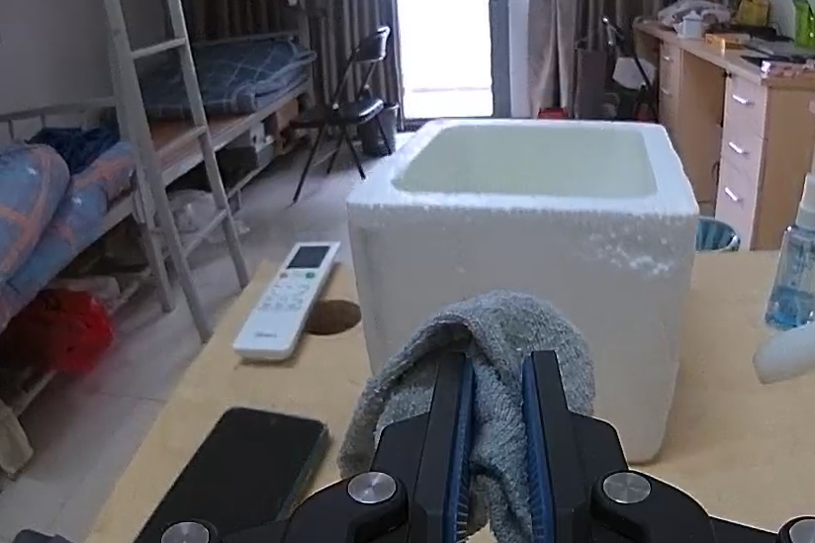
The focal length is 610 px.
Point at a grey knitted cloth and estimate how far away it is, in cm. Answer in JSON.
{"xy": [501, 325], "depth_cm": 13.2}
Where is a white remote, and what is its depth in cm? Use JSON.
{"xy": [291, 301], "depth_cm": 48.7}
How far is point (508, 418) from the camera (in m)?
0.120
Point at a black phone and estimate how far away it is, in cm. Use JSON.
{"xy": [254, 464], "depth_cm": 32.1}
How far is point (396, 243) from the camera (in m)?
0.300
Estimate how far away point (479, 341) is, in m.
0.129
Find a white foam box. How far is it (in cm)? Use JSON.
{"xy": [521, 256], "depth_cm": 29.2}
